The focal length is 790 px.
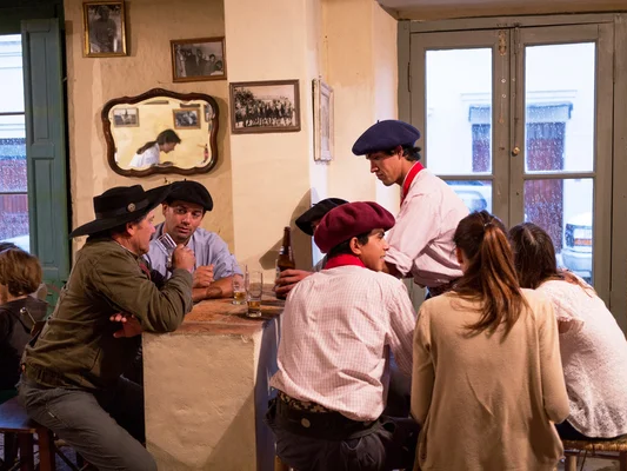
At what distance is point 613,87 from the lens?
449 cm

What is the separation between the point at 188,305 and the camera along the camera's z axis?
2.82 metres

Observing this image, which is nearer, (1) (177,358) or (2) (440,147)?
(1) (177,358)

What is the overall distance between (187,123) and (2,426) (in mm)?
2198

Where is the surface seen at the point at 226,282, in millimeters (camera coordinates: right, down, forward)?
(-386, 206, 3491)

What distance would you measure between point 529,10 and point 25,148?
3.15 metres

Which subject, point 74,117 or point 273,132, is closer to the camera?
point 273,132

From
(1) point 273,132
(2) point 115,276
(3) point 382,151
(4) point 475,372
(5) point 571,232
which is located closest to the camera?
(4) point 475,372

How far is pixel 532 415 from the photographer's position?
229cm

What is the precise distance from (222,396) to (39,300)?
1.31m

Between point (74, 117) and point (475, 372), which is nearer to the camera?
point (475, 372)

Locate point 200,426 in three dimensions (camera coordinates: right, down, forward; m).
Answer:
(-0.41, 0.69, 2.83)

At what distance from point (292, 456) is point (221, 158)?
8.06 ft

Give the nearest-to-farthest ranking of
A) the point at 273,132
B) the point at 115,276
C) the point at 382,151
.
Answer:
1. the point at 115,276
2. the point at 382,151
3. the point at 273,132

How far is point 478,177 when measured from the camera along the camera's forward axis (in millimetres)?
4687

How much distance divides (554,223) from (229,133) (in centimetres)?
200

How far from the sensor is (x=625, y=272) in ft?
15.0

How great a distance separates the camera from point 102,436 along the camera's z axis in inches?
108

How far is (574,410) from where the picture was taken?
269 cm

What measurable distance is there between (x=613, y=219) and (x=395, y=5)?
1.76 meters

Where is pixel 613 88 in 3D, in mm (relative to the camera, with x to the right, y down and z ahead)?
(1712, -836, 4487)

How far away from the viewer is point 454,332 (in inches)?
89.2

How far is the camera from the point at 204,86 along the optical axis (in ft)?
15.1
